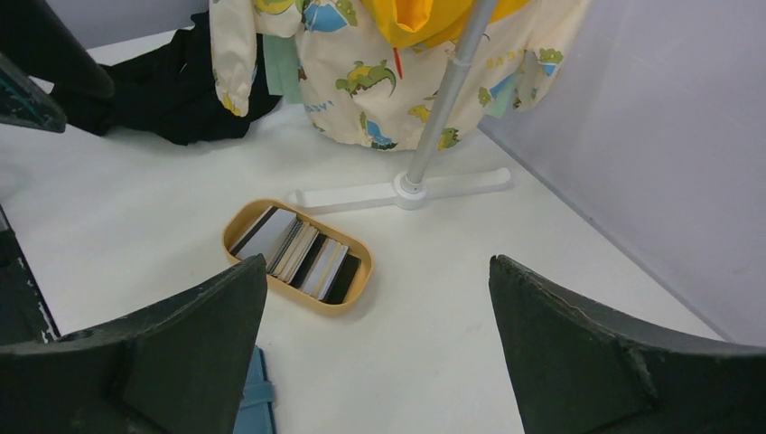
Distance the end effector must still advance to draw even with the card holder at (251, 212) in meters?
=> approx. 0.253 metres
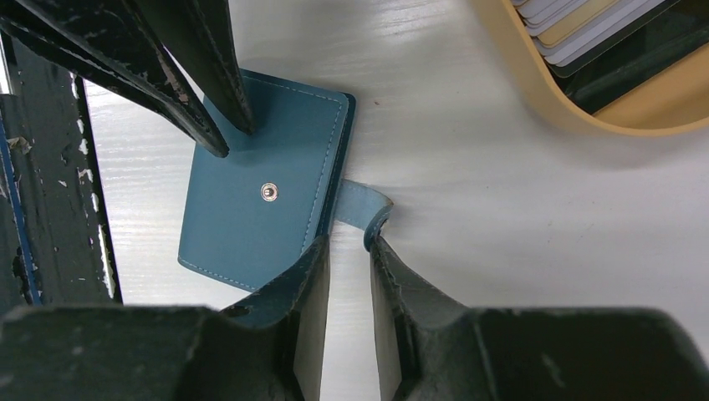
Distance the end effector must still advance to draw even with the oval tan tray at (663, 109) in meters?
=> approx. 0.039 metres
